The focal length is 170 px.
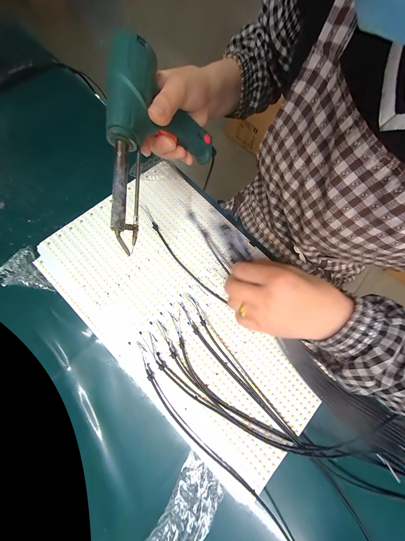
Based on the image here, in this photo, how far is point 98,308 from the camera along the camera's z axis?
23.4 centimetres

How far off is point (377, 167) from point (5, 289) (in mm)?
463

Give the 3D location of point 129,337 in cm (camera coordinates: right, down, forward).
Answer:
(-9.7, 8.9, 22.8)

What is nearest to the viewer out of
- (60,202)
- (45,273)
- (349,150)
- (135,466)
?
(349,150)

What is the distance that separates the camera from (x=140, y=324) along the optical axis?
232 mm

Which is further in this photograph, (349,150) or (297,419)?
(297,419)

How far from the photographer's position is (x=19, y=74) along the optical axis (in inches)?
13.05

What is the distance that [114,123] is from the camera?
15.7cm

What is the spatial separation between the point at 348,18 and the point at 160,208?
25.2 cm

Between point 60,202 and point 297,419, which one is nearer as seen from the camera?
point 297,419

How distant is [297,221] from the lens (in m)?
0.23

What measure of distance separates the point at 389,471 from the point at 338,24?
18.93 inches

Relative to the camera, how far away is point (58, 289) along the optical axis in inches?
10.11

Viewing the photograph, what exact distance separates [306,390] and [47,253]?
40.5cm

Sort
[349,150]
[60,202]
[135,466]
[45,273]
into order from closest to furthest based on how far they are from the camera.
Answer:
[349,150] → [135,466] → [45,273] → [60,202]

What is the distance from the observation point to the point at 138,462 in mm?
211

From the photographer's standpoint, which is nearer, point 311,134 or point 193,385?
point 311,134

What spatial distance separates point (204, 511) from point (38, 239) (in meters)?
0.43

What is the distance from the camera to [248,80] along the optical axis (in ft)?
0.86

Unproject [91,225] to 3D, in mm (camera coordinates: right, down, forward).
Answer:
(-170, -69, 264)

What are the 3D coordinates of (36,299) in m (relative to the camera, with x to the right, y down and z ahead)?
(-0.244, 0.042, 0.254)

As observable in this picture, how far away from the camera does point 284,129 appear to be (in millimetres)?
195
